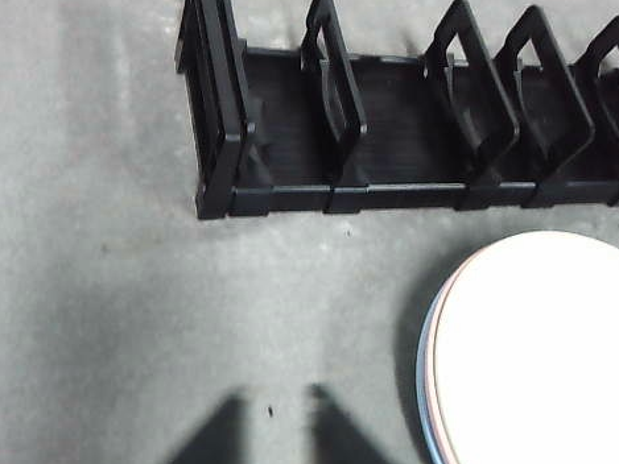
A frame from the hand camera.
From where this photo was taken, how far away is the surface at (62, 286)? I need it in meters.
0.300 meters
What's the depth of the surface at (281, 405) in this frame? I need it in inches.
12.1 inches
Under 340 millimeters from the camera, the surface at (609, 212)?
No
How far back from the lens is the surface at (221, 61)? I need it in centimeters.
29.9 centimeters
